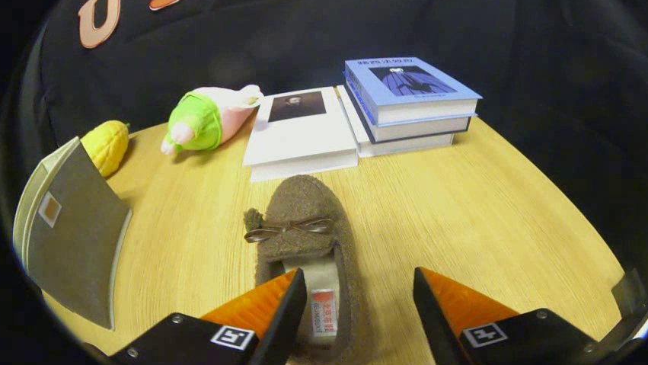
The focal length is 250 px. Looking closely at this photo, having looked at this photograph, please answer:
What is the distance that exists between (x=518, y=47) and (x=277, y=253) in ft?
2.905

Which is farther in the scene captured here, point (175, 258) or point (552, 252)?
point (175, 258)

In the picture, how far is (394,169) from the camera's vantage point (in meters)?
0.333

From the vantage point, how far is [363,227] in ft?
0.862

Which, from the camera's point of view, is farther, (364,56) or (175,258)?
(364,56)

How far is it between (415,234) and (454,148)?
0.200 meters

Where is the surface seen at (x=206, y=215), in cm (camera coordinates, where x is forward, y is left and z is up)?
(31.1, 16.0, -5.2)

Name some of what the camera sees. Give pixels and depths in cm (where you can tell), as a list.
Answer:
- brown shoe [314,267]: 20.0 cm
- grey box lid [71,237]
- worktop [513,222]: 22.3 cm

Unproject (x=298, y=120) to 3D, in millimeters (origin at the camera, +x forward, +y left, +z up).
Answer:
(408, 44, 118)

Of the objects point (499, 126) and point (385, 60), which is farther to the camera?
point (499, 126)

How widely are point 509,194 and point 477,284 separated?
0.505 feet

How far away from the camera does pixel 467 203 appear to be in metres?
0.261

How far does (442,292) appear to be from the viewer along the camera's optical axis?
103mm

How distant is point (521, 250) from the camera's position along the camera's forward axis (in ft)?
0.630

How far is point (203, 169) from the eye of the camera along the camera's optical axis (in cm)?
40.0

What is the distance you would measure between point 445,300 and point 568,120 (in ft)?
2.675

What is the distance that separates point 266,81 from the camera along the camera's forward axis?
0.638 meters

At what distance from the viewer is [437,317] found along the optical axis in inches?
3.33
